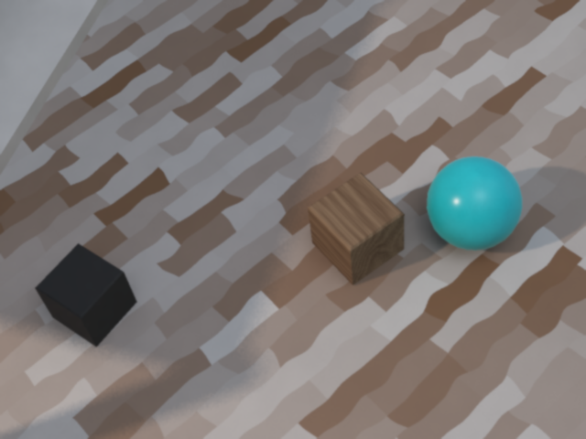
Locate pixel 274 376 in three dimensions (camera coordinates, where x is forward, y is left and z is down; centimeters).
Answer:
(45.2, 0.9, 7.4)

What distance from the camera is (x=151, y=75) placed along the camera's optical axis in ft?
1.880

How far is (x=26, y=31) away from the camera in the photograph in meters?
0.591

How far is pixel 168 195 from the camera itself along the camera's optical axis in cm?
52.0

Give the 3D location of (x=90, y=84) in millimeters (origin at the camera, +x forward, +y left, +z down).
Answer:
(573, 122, -81)

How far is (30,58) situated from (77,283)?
0.607ft

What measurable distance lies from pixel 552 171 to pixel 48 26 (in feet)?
1.035

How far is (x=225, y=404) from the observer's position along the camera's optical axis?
0.446 m

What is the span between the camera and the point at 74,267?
46.1 cm

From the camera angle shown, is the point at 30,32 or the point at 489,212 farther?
the point at 30,32

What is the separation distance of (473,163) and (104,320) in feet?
0.635

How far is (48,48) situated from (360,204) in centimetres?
23.5

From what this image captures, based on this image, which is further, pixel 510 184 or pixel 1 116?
pixel 1 116

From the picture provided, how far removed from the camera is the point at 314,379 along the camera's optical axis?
17.70 inches

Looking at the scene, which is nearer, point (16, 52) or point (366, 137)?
point (366, 137)

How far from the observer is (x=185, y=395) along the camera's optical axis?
45.1 cm

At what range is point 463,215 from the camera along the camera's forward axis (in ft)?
1.478
